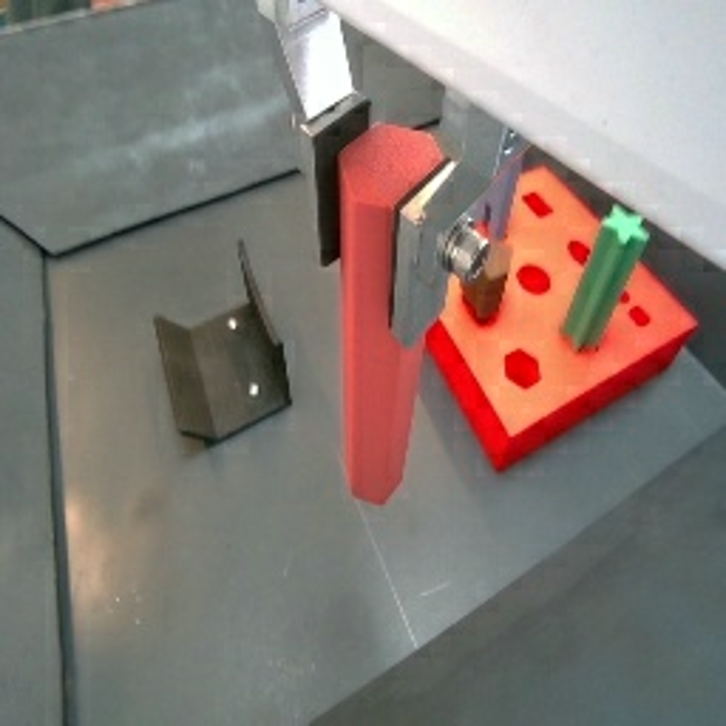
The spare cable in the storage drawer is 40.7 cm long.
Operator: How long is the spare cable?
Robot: 40.7 cm
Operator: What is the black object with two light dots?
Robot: It is an angled, open-sided holder or bracket fixed to the surface.
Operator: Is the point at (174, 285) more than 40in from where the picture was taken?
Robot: No.
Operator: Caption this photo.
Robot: A robot gripper works above a gray metal surface with a peg board on it.
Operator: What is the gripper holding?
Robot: It is holding a long red peg with a hexagonal shape.
